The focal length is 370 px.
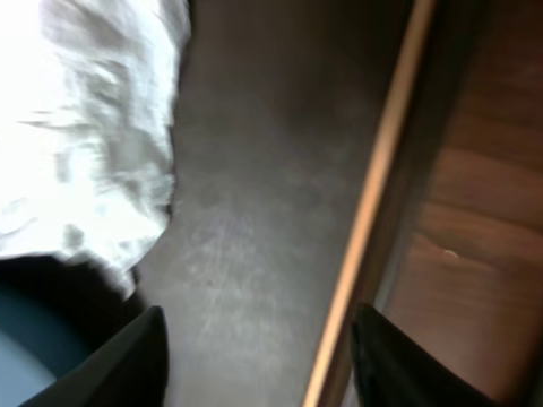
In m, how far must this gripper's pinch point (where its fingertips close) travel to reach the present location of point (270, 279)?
0.09

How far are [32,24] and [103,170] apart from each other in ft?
0.18

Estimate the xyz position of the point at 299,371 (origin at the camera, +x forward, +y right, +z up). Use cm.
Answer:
(19.5, 1.4, -8.9)

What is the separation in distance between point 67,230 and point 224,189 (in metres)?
0.07

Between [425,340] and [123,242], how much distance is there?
0.16 metres

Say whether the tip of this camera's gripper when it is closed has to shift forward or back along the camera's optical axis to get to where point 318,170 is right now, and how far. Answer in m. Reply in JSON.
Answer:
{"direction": "forward", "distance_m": 0.069}

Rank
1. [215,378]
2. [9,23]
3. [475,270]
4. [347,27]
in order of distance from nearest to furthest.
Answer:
[9,23]
[347,27]
[475,270]
[215,378]

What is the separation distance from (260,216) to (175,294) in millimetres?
63

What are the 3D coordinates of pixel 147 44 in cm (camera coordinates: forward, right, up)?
(13.9, -4.8, 6.2)

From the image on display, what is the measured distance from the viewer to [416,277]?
0.18m

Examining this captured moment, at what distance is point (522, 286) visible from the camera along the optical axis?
6.77 inches

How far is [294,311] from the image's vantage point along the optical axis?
18.5cm

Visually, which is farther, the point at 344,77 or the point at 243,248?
the point at 243,248

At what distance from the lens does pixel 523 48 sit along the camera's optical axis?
0.476 feet

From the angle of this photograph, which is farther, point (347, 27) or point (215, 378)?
point (215, 378)

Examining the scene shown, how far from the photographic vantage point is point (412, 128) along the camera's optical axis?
15.7 centimetres

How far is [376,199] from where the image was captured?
16.6 cm

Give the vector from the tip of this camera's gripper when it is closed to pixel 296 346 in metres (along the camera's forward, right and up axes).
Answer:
(0.096, 0.018, -0.040)

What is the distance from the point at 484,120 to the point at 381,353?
4.79 inches

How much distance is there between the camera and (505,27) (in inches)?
5.65

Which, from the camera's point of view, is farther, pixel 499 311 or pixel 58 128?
pixel 499 311

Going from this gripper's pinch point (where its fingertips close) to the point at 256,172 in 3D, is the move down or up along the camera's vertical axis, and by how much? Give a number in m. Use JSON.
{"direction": "up", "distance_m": 0.049}

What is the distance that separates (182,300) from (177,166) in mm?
70

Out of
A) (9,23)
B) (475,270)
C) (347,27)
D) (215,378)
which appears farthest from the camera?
(215,378)

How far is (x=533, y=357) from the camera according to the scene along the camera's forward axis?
0.595ft

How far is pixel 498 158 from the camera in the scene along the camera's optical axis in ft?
0.52

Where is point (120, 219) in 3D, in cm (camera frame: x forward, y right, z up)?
(16.3, -6.9, -0.7)
